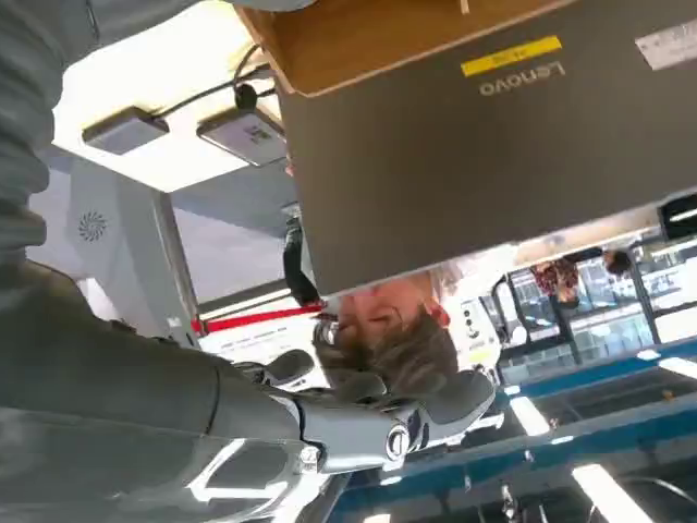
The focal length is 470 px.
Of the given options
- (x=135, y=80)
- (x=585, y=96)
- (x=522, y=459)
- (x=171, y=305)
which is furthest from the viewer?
(x=522, y=459)

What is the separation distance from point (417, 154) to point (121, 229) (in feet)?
4.33

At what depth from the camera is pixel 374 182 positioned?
33.2 centimetres

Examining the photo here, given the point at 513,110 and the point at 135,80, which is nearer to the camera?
the point at 513,110

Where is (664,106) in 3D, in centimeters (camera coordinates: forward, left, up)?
(30.6, -21.2, 10.4)

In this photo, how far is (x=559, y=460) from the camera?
3.68 meters

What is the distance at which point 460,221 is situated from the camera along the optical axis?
0.31m

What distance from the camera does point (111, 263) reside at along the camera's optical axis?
144.0 centimetres

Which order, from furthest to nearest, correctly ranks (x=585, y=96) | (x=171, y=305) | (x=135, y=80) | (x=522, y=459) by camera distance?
(x=522, y=459)
(x=171, y=305)
(x=135, y=80)
(x=585, y=96)

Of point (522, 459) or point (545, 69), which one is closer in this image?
point (545, 69)

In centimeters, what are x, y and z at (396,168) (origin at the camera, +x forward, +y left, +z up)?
(33.3, -3.5, 6.6)

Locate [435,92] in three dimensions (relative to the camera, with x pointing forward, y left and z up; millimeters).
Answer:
(350, -65, 126)

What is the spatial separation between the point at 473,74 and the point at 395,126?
0.07m

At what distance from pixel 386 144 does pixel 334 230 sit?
7.5 centimetres

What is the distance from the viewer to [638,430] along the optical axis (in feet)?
11.64

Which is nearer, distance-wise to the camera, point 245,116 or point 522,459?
point 245,116

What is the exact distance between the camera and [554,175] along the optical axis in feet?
1.00

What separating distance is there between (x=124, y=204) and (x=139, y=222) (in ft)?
0.23

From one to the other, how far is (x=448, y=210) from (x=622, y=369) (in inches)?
210.56

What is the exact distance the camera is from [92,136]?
18.95 inches

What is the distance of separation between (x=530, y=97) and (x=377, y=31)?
14.1 cm

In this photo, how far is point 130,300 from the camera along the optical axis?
1423mm

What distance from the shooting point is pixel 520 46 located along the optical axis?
1.145 feet
